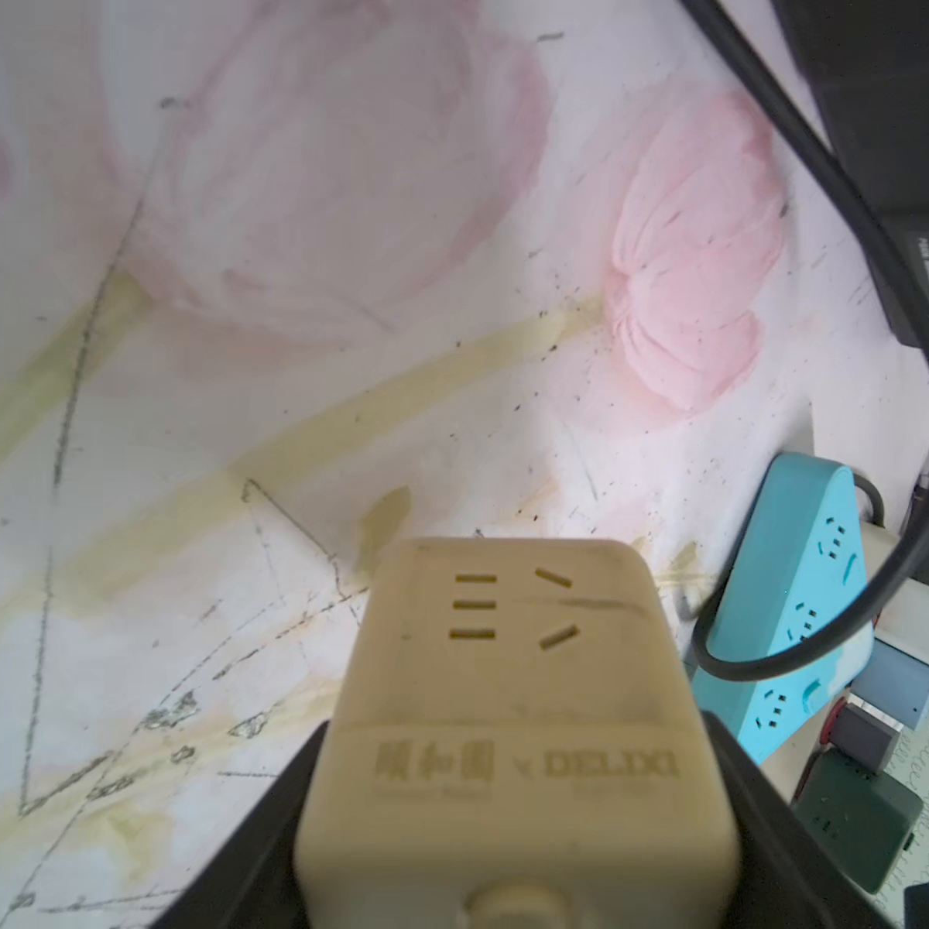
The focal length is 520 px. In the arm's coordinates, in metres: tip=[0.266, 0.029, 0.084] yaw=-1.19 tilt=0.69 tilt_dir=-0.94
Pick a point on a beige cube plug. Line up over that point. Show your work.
Beige cube plug: pixel (521, 707)
Where the gripper would land: (360, 581)
Offset right in the image ≈ -0.009 m, ignoring height (the point only appears right of the landing spot because of the viewpoint)
Offset up in the image ≈ 0.022 m, ignoring height (the point only appears below the landing spot because of the viewpoint)
Image right, in the arm's axes = (cos(yaw), sin(yaw)) = (cos(-1.19), sin(-1.19)) = (0.372, -0.928)
Image up, in the arm's axes = (-sin(yaw), cos(yaw)) = (0.928, 0.372)
Move = offset right × image right + offset up × image up = -0.009 × (0.372, -0.928) + 0.022 × (0.928, 0.372) = (0.017, 0.017) m
Goal = tip + move = (0.266, 0.029) + (0.017, 0.017) = (0.283, 0.046) m
Length of the move = √(0.017² + 0.017²) = 0.024 m
Lined up already (within 0.02 m)? 0.024 ≥ 0.02, so no
